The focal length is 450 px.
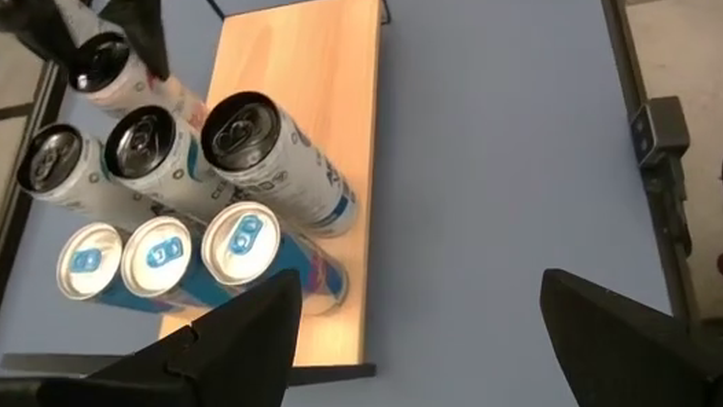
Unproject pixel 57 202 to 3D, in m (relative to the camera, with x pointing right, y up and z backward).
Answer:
(-0.204, 0.000, -0.304)

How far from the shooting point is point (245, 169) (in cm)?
26.0

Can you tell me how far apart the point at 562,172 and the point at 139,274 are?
0.344 meters

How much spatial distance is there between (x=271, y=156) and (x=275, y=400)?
189 millimetres

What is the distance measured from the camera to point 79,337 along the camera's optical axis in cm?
48.0

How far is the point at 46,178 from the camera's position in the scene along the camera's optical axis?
0.299 metres

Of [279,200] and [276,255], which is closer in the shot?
[276,255]

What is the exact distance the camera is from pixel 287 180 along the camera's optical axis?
28.4 cm

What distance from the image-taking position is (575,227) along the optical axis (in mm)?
370

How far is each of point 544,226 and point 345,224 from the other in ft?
0.564

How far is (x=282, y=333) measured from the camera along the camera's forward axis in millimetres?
91

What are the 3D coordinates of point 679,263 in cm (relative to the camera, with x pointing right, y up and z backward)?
(25.1, -4.7, -33.6)

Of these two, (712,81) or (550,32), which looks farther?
(712,81)

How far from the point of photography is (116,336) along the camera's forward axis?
0.468 meters

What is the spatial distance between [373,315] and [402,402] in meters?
0.076

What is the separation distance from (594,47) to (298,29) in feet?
1.006

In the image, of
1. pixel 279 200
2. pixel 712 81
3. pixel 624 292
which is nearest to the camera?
pixel 279 200

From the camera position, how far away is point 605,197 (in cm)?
37.2

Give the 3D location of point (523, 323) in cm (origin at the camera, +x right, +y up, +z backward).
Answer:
(13.1, -9.7, -35.2)

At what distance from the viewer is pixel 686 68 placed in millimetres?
1244

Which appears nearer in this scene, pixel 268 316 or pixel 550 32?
pixel 268 316

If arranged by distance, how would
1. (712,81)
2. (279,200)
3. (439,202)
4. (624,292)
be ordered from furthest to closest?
1. (712,81)
2. (439,202)
3. (624,292)
4. (279,200)

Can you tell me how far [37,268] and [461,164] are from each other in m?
0.501
